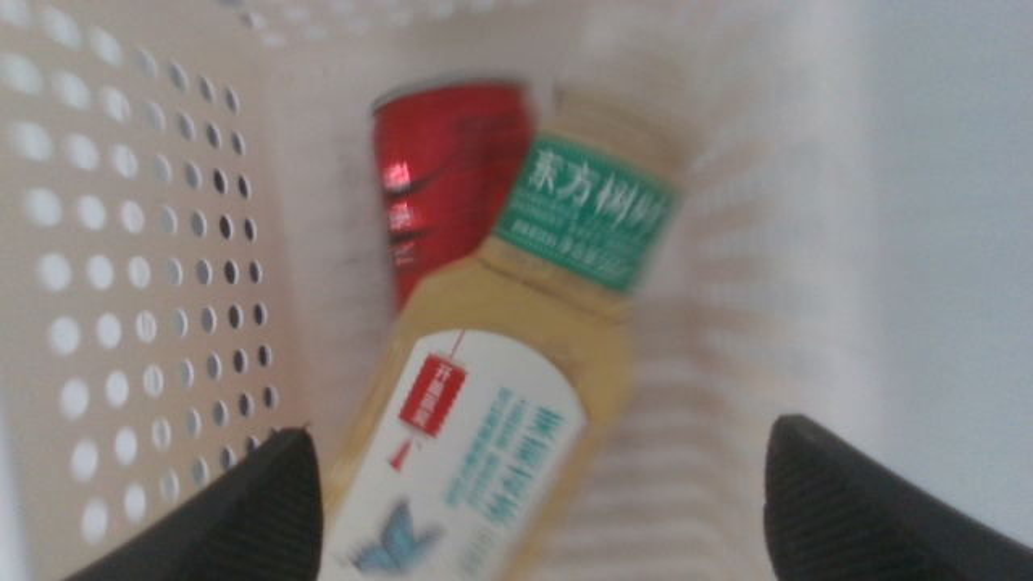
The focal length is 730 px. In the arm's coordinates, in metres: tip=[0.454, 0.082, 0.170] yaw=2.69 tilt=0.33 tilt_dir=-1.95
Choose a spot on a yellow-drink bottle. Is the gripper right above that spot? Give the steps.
Yellow-drink bottle: pixel (502, 402)
Where the gripper would land: (541, 403)
Error right in the picture ≈ -0.010 m
Error up in the picture ≈ 0.001 m
Picture right, in the arm's axes = (cos(yaw), sin(yaw)) = (cos(2.69), sin(2.69)) = (-0.900, 0.436)
Picture up, in the arm's axes = (-sin(yaw), cos(yaw)) = (-0.436, -0.900)
Move = error right · picture right + error up · picture up = -0.010 · (-0.900, 0.436) + 0.001 · (-0.436, -0.900) = (0.009, -0.005) m
Goal = tip + move = (0.454, 0.082) + (0.009, -0.005) = (0.463, 0.077) m
Length of the move = √(0.009² + (-0.005)²) = 0.010 m
Lined up (within 0.02 m)? 0.010 < 0.02, so yes
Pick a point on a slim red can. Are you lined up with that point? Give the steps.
Slim red can: pixel (436, 178)
Where the gripper would land: (541, 403)
Error right in the picture ≈ -0.031 m
Error up in the picture ≈ 0.065 m
Picture right, in the arm's axes = (cos(yaw), sin(yaw)) = (cos(2.69), sin(2.69)) = (-0.900, 0.436)
Picture up, in the arm's axes = (-sin(yaw), cos(yaw)) = (-0.436, -0.900)
Move = error right · picture right + error up · picture up = -0.031 · (-0.900, 0.436) + 0.065 · (-0.436, -0.900) = (0.000, -0.072) m
Goal = tip + move = (0.454, 0.082) + (0.000, -0.072) = (0.454, 0.010) m
Length of the move = √(0.000² + (-0.072)²) = 0.072 m
Lined up (within 0.02 m)? 0.072 ≥ 0.02, so no
